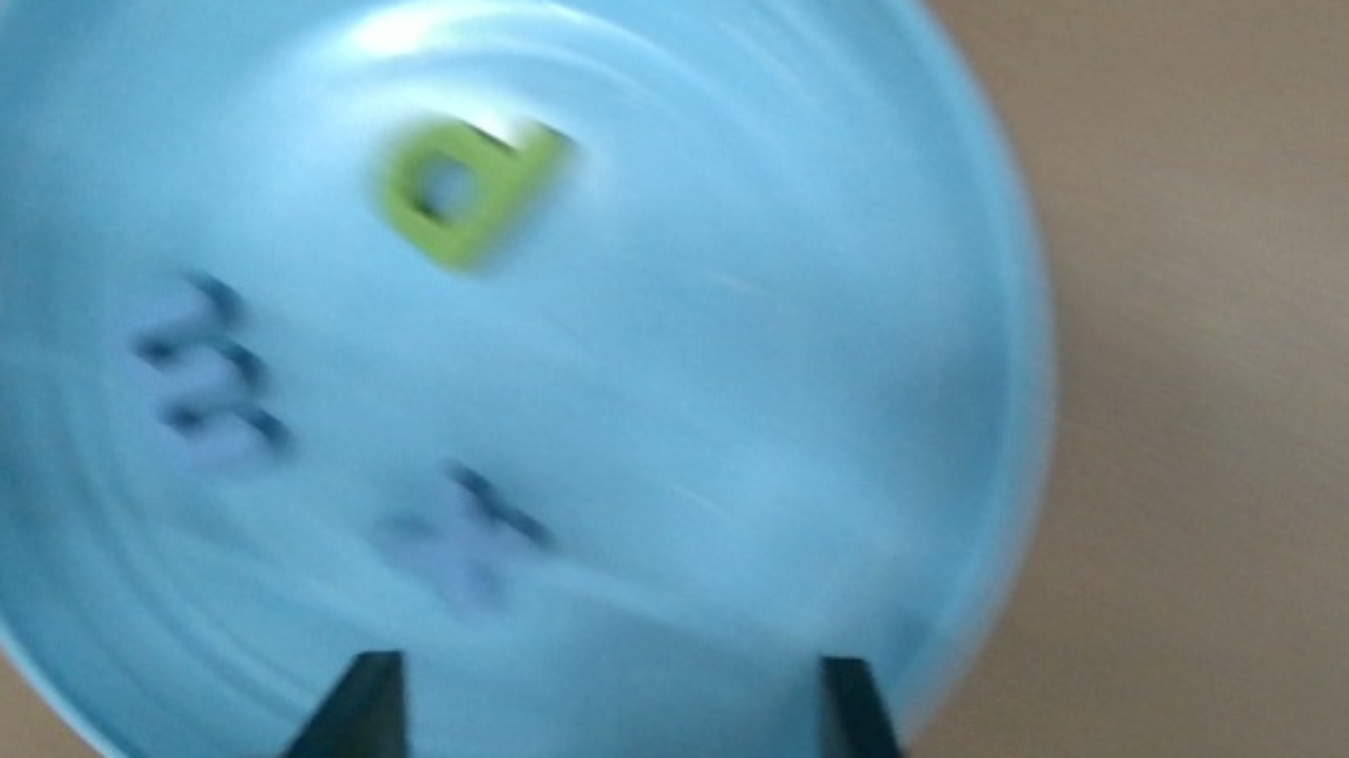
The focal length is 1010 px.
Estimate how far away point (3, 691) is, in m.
0.217
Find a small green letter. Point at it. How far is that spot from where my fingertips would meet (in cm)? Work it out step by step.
Where the fingertips would meet: pixel (609, 736), depth: about 16.4 cm
Small green letter: pixel (451, 188), depth: about 18.5 cm
Forward = object depth - fingertip depth = 18.5 - 16.4 = 2.1 cm
Right of the fingertips: about -3.0 cm
Down from the fingertips: about -9.3 cm
Distance = sqrt(forward^2 + right^2 + down^2) = sqrt(2.1^2 + (-3.0)^2 + (-9.3)^2) = 10.0 cm
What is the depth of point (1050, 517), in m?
0.202
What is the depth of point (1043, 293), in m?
0.190
